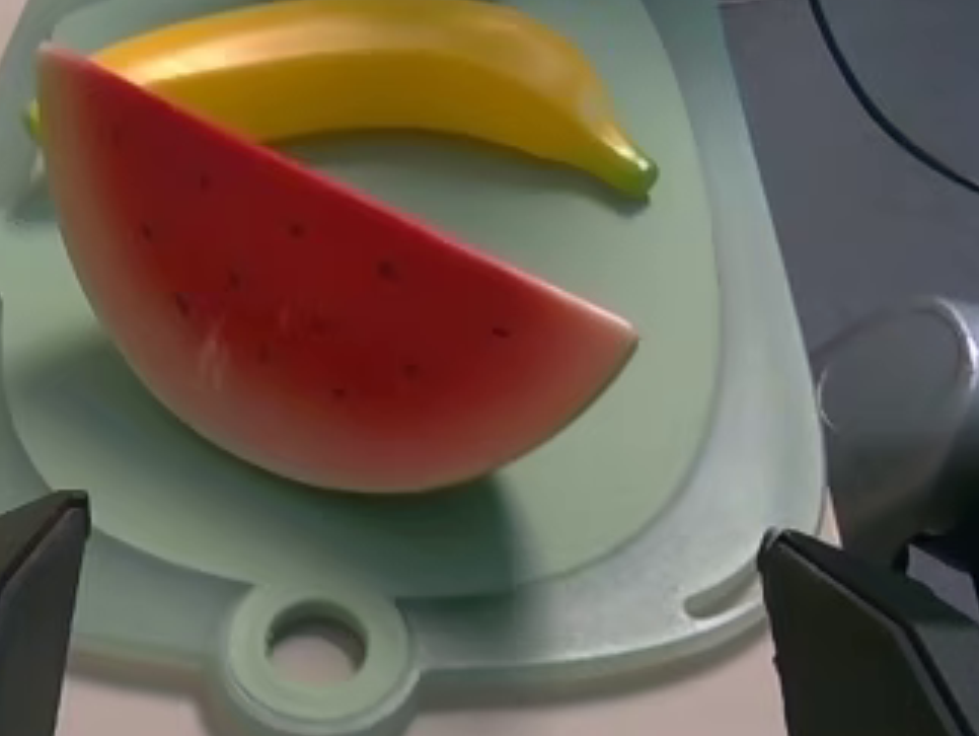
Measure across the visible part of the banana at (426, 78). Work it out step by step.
True span ≈ 12.9 cm
Opposite edges: (142, 36), (611, 106)
Apparent span = √((611 − 142)² + (106 − 36)²) = 474 px
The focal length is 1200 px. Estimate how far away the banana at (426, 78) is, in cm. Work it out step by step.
Distance from the camera = focal length × true span / apparent span = 1200 × 12.9 / 474 = 32.7 cm
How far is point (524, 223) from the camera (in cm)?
32.1
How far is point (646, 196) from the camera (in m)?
0.328
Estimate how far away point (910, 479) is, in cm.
44.7
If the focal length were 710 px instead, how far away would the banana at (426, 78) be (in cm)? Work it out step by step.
Distance from the camera = focal length × true span / apparent span = 710 × 12.9 / 474 = 19.3 cm
